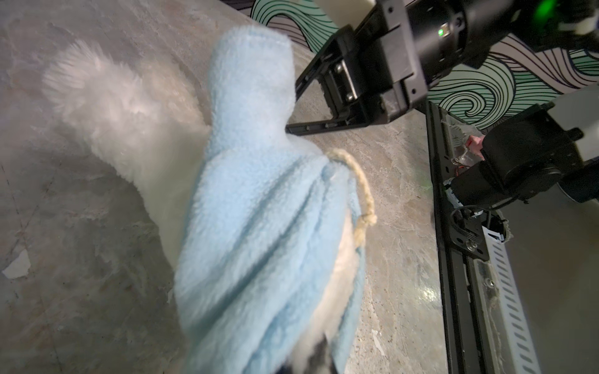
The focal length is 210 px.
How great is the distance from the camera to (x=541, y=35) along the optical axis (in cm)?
15.5

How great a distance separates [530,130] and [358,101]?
242 mm

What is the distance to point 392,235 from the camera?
293mm

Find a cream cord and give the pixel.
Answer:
[367,193]

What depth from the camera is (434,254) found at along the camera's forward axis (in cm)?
30.0

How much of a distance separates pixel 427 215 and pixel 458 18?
254 millimetres

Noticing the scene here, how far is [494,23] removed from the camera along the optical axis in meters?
0.16

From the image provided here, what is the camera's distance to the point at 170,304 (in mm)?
180

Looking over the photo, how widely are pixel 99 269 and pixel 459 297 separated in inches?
15.68

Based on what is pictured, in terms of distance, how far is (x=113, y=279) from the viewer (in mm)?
177

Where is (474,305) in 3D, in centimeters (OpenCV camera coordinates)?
(23.6, 13.9, 27.5)

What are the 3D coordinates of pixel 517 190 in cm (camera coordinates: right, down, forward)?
(28.8, -0.2, 27.1)

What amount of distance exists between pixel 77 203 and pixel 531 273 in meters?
0.61

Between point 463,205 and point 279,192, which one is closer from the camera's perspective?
point 279,192

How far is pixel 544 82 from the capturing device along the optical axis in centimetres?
47.4

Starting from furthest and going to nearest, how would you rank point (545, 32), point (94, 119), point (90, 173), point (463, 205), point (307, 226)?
point (463, 205), point (90, 173), point (545, 32), point (94, 119), point (307, 226)

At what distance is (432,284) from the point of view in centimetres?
27.3

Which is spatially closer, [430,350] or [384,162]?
[430,350]
